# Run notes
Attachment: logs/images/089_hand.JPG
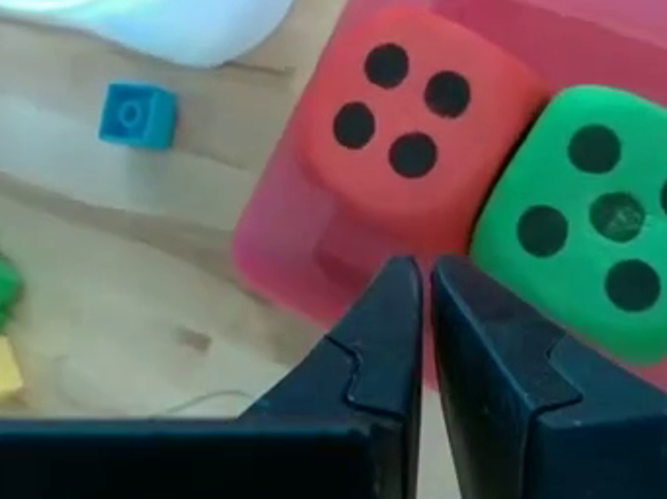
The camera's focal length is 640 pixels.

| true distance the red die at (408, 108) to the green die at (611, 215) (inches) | 3.1 |
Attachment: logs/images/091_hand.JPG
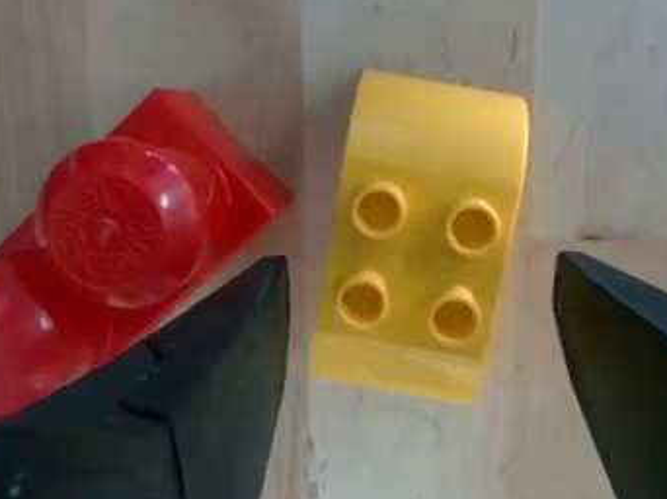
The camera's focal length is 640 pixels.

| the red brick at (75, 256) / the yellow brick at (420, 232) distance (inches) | 2.2 |
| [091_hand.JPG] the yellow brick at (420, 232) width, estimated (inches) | 1.2 |
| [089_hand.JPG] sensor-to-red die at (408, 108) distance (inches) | 9.2 |
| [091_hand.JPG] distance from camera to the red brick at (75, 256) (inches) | 3.8 |
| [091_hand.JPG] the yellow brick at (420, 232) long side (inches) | 2.3 |
